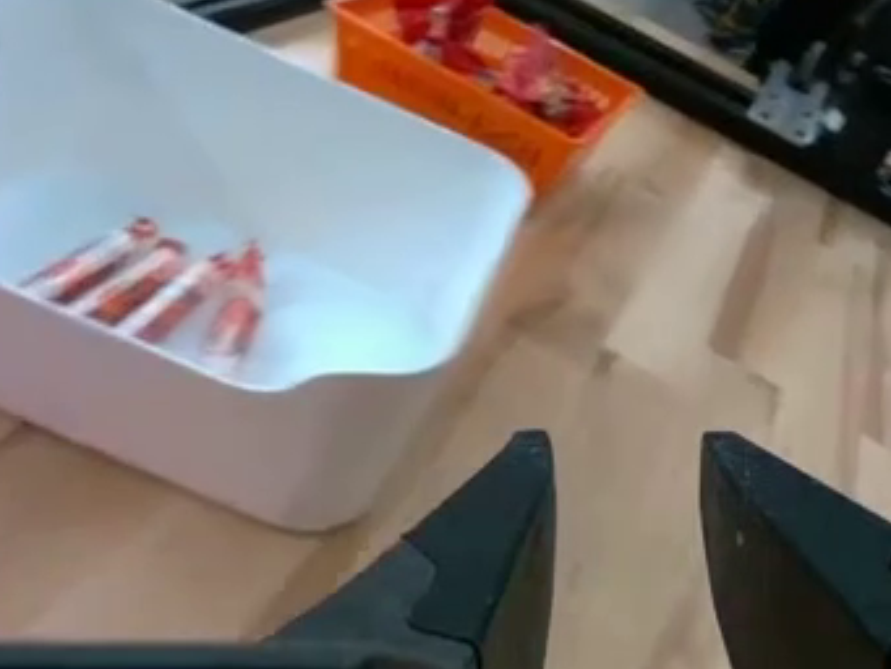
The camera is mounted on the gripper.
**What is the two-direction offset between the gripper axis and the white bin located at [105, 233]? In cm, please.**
left by 18.0 cm; down by 2.3 cm

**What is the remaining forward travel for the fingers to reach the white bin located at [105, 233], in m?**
0.212 m

